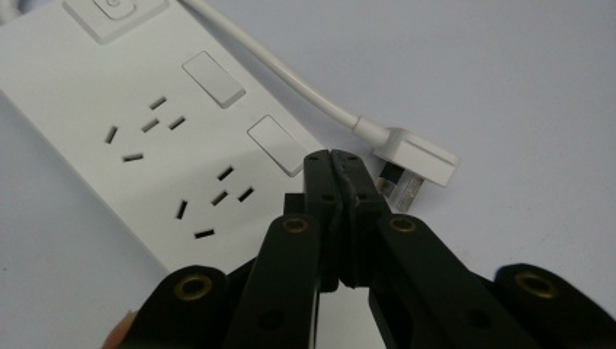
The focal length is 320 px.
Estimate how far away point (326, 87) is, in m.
0.19
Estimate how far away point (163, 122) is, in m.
0.14
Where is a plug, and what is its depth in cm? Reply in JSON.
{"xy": [408, 153], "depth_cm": 14.9}
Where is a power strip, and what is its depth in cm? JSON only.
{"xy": [185, 146], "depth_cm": 13.7}
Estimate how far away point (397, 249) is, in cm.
6.7
